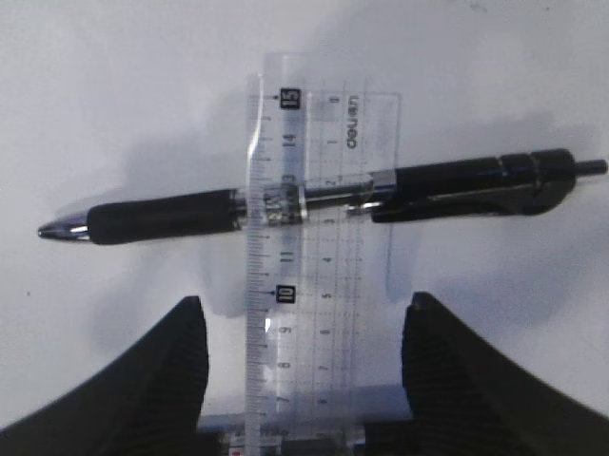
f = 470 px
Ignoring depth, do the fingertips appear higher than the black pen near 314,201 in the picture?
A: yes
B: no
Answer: B
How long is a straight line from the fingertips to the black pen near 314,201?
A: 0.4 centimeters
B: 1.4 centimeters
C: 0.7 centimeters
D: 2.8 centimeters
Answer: D
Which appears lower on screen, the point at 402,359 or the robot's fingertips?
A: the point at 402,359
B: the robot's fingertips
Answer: A
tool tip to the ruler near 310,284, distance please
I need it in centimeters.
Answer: 1.3 centimeters
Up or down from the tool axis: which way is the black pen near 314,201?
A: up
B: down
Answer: A
